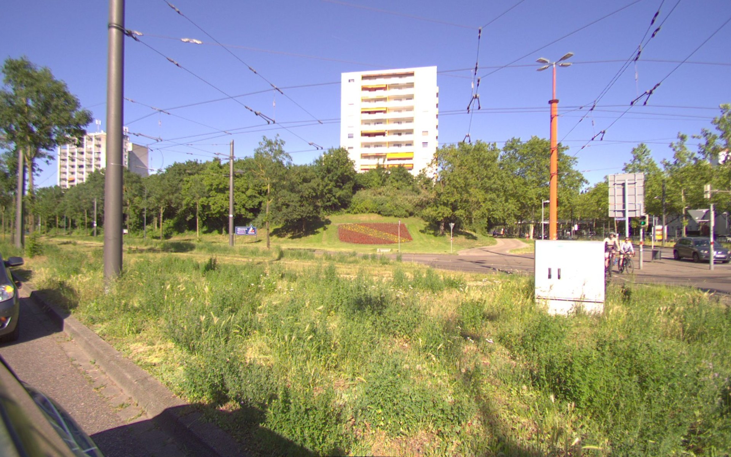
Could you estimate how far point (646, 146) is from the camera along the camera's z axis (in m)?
53.9

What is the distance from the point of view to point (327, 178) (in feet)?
176

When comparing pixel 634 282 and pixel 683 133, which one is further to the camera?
pixel 683 133

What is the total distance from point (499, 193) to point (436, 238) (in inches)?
1132

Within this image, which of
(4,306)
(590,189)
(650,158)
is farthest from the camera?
(590,189)

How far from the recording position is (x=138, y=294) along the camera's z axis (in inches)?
301

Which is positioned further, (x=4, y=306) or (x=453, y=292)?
(x=453, y=292)

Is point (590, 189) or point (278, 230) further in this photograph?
point (590, 189)

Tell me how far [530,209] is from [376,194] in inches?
1531

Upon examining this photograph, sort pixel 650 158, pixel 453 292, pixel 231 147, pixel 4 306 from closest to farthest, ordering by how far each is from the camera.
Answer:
pixel 4 306 < pixel 453 292 < pixel 231 147 < pixel 650 158

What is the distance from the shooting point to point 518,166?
71241mm

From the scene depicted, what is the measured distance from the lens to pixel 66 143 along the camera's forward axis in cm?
1584

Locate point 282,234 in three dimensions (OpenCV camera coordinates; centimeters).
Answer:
(-1030, 97, 5074)

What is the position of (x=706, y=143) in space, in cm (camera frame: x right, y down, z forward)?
(3400, -803, 3727)

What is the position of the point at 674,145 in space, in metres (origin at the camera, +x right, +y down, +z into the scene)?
(37.46, -9.45, 45.17)

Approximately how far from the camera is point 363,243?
43.5 metres

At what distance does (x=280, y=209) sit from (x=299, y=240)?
612cm

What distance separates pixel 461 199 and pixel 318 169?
19991 mm

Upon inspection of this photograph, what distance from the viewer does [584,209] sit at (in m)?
77.7

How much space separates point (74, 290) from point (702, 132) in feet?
167

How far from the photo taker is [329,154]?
5443 cm

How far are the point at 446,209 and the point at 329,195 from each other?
16694mm

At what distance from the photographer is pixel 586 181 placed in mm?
70038
